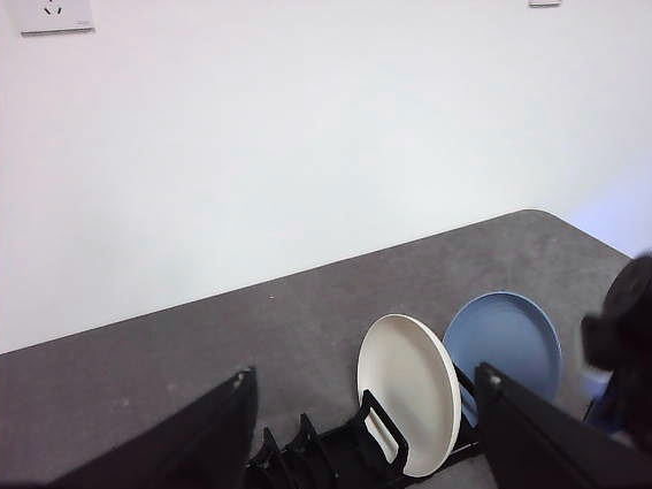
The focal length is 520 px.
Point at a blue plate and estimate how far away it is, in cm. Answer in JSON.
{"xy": [503, 330], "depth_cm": 74.0}
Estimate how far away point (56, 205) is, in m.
0.774
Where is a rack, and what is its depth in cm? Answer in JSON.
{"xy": [301, 486], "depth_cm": 64.6}
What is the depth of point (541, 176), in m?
1.254
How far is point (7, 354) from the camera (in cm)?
83.8
